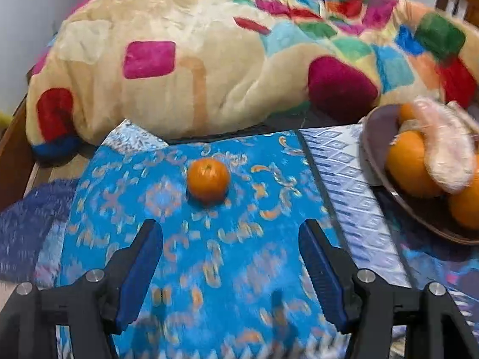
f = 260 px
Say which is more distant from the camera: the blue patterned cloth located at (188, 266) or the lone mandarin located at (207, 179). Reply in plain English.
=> Probably the lone mandarin.
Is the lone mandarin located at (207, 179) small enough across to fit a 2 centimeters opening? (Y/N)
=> N.
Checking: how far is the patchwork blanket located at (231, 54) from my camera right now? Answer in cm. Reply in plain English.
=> 41.9 centimeters or so.
